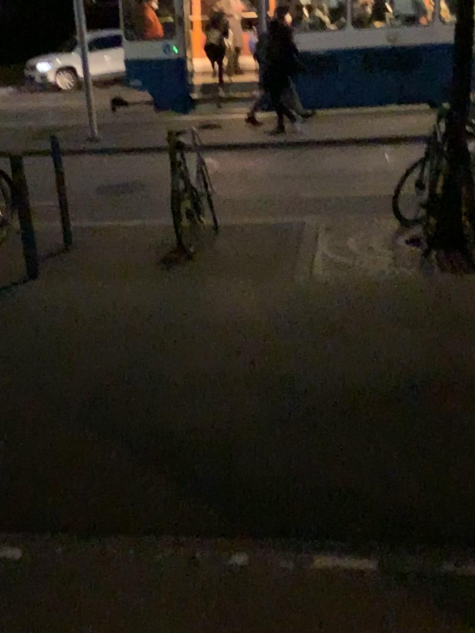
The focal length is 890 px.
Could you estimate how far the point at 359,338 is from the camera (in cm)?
496

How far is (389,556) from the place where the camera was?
8.96 ft

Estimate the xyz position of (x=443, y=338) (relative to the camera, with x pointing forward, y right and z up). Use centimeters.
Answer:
(493, 113, -12)

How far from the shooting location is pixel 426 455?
3.57 metres

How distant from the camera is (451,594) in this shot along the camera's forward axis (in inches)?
94.7

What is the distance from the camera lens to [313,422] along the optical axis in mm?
3924

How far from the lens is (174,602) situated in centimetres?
242

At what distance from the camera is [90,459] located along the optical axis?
364 centimetres

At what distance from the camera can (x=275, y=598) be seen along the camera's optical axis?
2418 mm

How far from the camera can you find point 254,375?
4.47 meters

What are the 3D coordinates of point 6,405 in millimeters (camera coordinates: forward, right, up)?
(4223, -1109, -429)
